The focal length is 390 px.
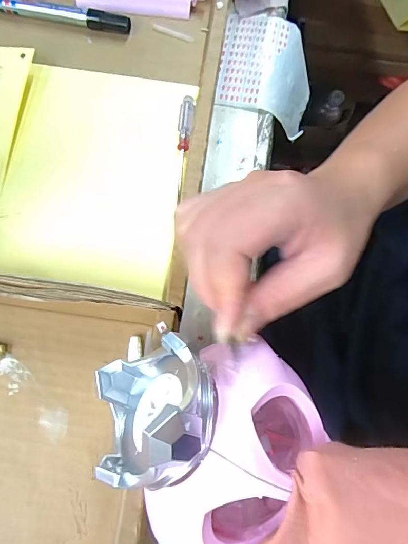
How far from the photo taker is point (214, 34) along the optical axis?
0.30 metres

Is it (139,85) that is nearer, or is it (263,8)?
(139,85)

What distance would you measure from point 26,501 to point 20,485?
0.037ft

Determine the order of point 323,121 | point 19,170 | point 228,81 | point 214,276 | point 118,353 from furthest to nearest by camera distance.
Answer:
point 323,121, point 228,81, point 19,170, point 118,353, point 214,276

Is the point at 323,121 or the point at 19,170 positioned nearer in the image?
the point at 19,170

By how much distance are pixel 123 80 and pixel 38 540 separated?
36.3 centimetres

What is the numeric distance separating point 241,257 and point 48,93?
268 millimetres

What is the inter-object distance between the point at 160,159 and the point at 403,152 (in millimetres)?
183

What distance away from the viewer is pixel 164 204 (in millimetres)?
321

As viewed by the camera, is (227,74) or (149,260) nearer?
(149,260)

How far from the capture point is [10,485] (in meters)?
0.25

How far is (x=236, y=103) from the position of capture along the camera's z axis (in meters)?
0.35

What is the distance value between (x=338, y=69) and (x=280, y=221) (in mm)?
765

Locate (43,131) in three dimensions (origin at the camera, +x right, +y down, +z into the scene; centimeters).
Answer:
(-13.7, -12.1, 32.2)

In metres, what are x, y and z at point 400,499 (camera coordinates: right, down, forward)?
(0.083, 0.097, 0.170)

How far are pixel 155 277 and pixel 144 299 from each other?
0.200 feet

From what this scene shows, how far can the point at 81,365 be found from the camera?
10.90 inches

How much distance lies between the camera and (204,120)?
279 mm

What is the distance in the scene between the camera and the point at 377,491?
0.17 meters

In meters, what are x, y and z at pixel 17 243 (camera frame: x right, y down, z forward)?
(-0.148, -0.023, 0.297)

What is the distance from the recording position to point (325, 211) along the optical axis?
18.2 cm

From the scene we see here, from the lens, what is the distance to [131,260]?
11.93 inches

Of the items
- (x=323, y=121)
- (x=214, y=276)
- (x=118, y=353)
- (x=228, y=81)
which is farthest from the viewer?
(x=323, y=121)
